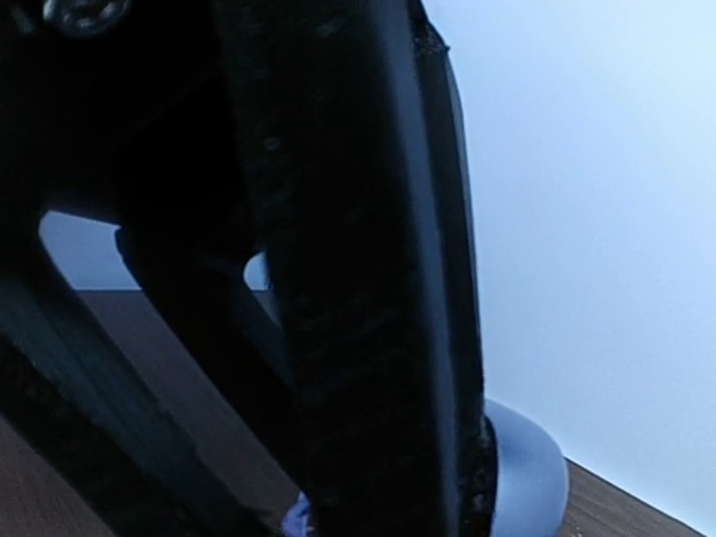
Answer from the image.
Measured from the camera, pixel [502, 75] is 66.8 centimetres away.
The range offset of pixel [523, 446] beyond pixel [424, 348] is 3.0 centimetres.
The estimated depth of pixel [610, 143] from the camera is 56.4 centimetres.
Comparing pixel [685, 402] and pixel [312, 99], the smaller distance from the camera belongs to pixel [312, 99].
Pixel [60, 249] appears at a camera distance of 62.3 centimetres.
